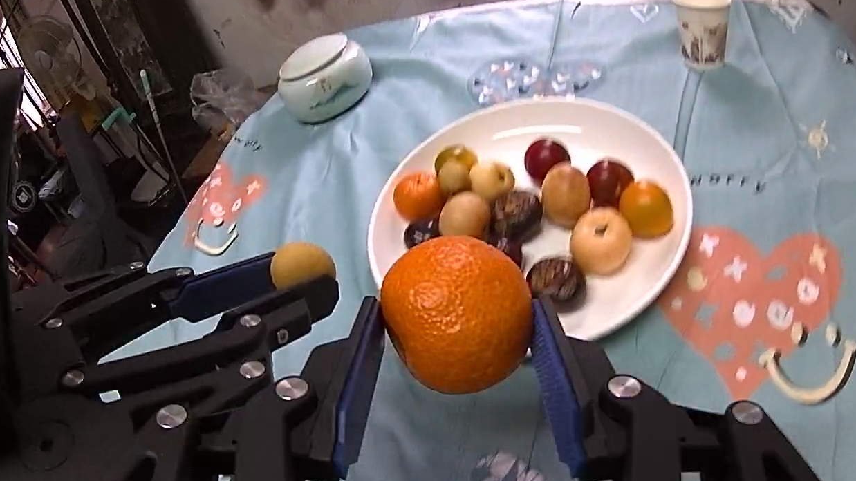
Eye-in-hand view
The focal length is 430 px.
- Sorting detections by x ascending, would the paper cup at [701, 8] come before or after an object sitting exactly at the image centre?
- After
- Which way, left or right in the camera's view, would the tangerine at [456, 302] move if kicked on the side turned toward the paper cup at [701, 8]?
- Left
